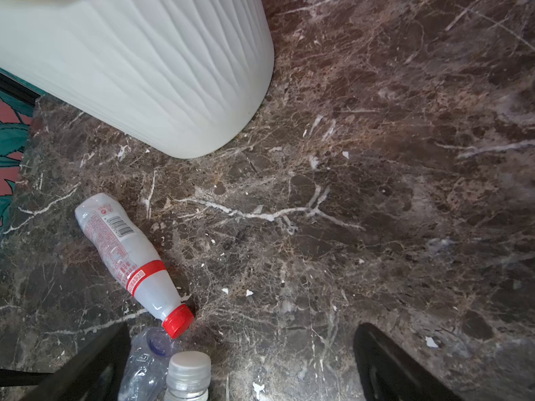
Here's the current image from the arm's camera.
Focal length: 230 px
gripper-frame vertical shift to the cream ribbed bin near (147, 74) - up 9.4 centimeters
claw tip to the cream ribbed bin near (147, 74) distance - 18.4 centimeters
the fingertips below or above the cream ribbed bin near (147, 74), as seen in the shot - below
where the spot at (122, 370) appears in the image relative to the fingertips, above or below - below
